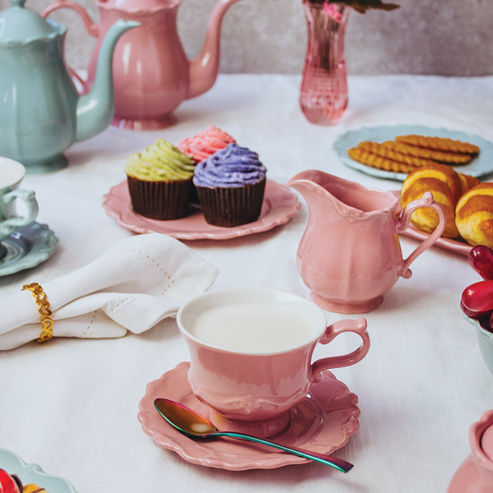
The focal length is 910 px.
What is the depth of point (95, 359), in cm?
67.1
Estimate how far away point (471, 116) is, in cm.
126.9
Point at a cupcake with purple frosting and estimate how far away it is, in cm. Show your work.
Position in the image: (231, 186)
Endpoints: (228, 227), (234, 144)
Size in pixels = √((234 − 228)² + (227 − 144)²) = 83 px
True size ≈ 8.0 cm
Depth = focal length × true size / size in pixels = 910 × 8.0 / 83 = 87.7 cm
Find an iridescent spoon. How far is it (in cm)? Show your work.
Position in the image: (209, 430)
Endpoints: (156, 408), (352, 467)
Size in pixels = √((352 − 156)² + (467 − 408)²) = 205 px
True size ≈ 12.9 cm
Depth = focal length × true size / size in pixels = 910 × 12.9 / 205 = 57.3 cm
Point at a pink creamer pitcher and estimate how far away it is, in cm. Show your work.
Position in the image: (353, 241)
Endpoints: (345, 180), (363, 311)
Size in pixels = √((363 − 345)² + (311 − 180)²) = 132 px
True size ≈ 10.4 cm
Depth = focal length × true size / size in pixels = 910 × 10.4 / 132 = 71.7 cm
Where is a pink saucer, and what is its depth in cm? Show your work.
Position in the image: (237, 455)
Endpoints: (140, 422), (357, 426)
Size in pixels = √((357 − 140)² + (426 − 422)²) = 217 px
True size ≈ 13.7 cm
Depth = focal length × true size / size in pixels = 910 × 13.7 / 217 = 57.5 cm
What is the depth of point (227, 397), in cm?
56.3
